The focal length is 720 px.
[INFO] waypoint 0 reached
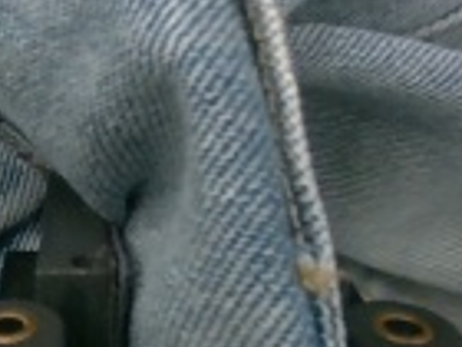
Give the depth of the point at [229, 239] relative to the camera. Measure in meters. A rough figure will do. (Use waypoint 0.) 0.07 m
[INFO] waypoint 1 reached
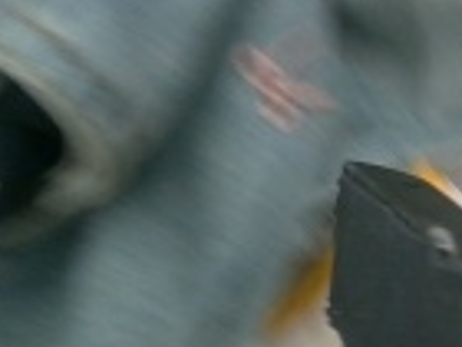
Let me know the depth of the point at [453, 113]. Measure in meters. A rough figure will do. 0.19 m
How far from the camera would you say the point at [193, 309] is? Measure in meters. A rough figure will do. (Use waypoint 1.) 0.17 m
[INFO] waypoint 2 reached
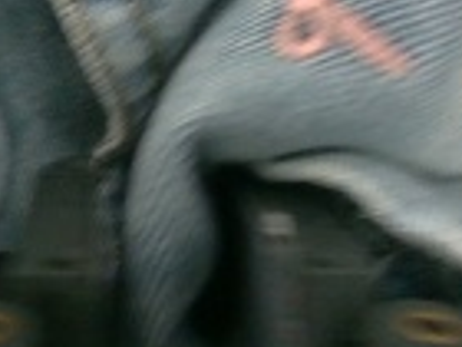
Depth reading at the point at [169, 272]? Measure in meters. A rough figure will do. 0.08 m
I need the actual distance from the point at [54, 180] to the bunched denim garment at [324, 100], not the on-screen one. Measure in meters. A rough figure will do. 0.03 m
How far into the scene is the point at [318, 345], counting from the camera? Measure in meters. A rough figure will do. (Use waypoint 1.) 0.18 m
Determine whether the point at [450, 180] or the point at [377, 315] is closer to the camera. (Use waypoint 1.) The point at [377, 315]
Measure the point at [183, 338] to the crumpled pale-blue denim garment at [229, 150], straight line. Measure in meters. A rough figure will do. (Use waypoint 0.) 0.02 m
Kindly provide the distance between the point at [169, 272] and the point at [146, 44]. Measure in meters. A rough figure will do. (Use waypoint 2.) 0.03 m
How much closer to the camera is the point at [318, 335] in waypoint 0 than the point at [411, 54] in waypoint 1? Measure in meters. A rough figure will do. 0.12 m
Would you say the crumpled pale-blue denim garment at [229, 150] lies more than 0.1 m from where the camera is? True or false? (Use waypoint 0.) False
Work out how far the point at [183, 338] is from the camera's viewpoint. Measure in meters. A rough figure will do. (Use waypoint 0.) 0.07 m
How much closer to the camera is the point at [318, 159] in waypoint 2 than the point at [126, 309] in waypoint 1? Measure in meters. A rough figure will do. 0.08 m
